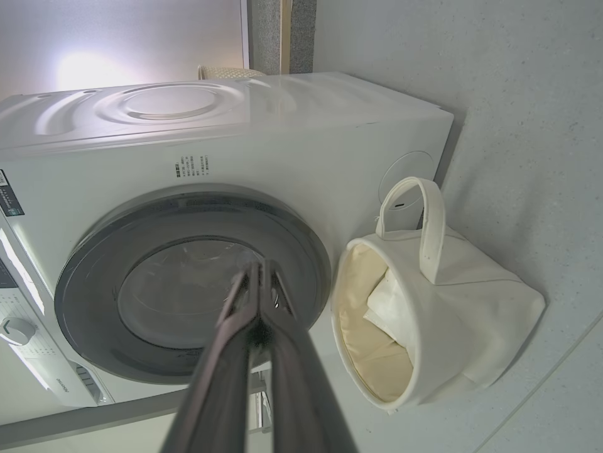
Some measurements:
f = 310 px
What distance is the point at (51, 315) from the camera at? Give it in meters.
0.447m.

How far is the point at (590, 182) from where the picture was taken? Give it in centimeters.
33.8cm.

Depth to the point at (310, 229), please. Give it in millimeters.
488mm.

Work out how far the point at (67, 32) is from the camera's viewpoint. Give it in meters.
0.922m.

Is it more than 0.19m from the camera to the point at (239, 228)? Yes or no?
Yes.

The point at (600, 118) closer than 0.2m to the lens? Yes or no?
No.

